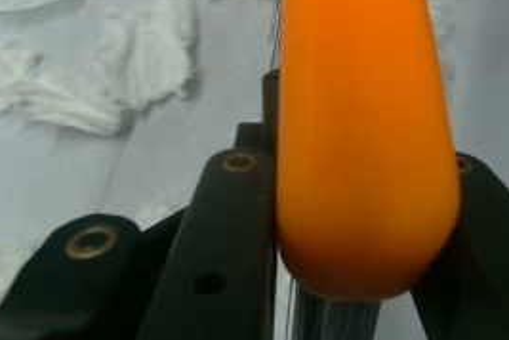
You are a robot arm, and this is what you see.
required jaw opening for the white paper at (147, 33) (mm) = 40
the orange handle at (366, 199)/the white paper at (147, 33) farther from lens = white paper
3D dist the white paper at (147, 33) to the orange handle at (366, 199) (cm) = 15.5
